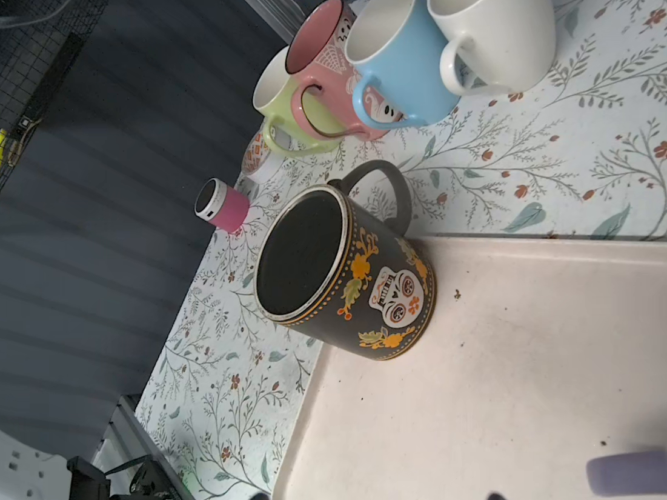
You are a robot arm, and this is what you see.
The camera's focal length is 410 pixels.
If the pink mug at (319, 65) were pushed straight away from the white mug at (492, 14), which way would it move from the camera's view, right or left? -> Left
If the robot grabbed the dark mug at (343, 277) when it meant to grab the white mug at (492, 14), did it err to the right or left? -> Left
Would the dark mug at (343, 277) need a longer hook than the pink mug at (319, 65) to pull it in to the camera? -> No
